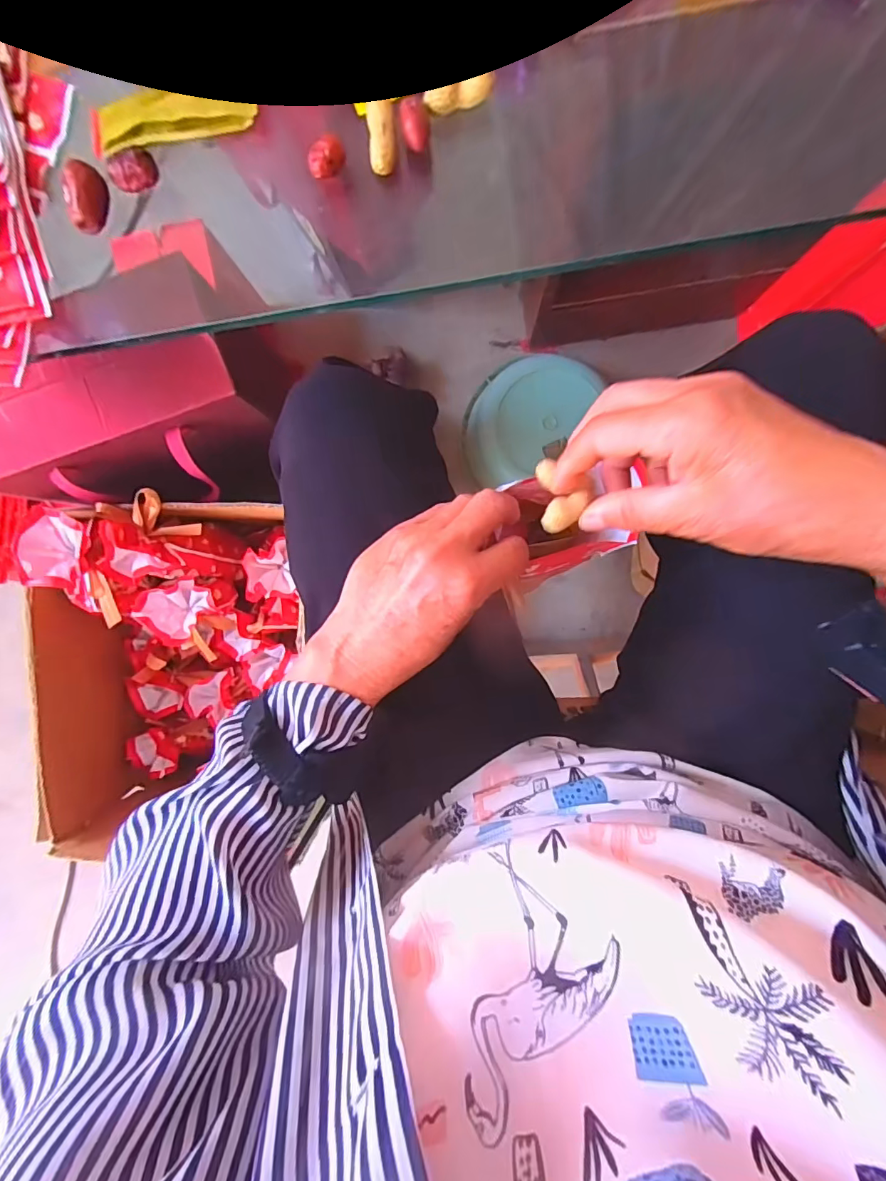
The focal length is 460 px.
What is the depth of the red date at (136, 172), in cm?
27.9
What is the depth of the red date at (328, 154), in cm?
27.0
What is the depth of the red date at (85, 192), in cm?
28.3
